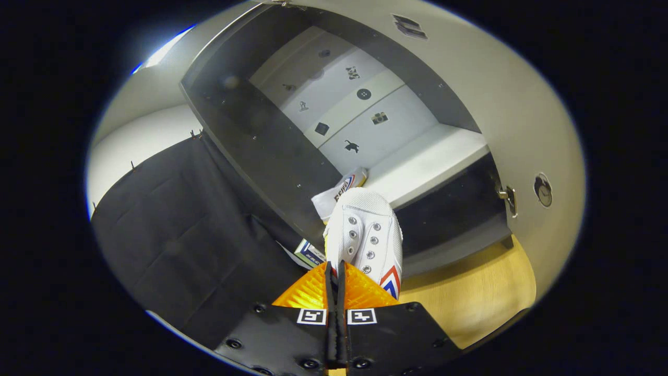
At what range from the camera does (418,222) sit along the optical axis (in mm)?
436

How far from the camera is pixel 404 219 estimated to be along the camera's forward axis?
488mm

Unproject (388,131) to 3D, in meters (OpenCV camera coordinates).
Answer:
(0.135, -0.198, 0.423)

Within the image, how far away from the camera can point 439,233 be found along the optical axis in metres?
0.349

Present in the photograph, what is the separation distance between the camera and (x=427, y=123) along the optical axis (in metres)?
0.378

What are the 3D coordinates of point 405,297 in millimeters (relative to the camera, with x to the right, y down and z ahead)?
(181, 321, 358)

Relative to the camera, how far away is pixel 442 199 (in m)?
0.429

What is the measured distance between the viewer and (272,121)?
0.411 meters

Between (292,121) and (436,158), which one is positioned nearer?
(436,158)

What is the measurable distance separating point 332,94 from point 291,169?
0.280 m

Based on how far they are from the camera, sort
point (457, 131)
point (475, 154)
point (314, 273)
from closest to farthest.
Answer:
point (314, 273) < point (475, 154) < point (457, 131)

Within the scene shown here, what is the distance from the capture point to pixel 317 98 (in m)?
0.427

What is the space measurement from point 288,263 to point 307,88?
908mm

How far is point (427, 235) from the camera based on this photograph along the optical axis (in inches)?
14.65

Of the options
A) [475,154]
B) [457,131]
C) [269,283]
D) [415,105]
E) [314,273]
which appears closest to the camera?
[314,273]

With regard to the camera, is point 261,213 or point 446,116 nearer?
point 446,116

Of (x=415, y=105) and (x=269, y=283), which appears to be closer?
(x=415, y=105)

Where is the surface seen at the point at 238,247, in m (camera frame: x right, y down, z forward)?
(-0.503, 0.299, 0.710)

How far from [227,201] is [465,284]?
107.4cm

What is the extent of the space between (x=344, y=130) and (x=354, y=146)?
2.38 inches

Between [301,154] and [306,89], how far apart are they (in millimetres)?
248

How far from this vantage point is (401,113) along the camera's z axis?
0.387m

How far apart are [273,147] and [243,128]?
93 millimetres
